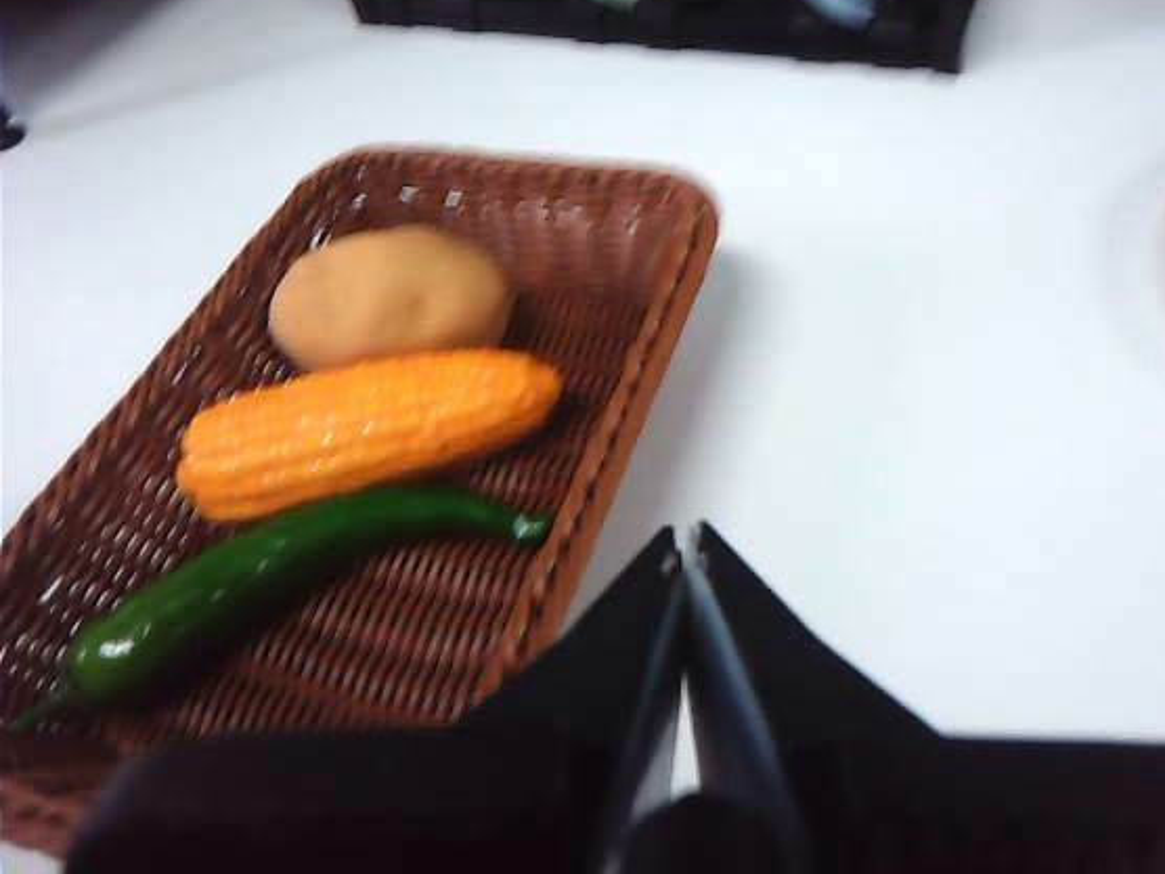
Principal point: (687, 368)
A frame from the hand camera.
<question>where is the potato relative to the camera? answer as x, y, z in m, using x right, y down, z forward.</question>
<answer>-0.113, -0.028, 0.359</answer>
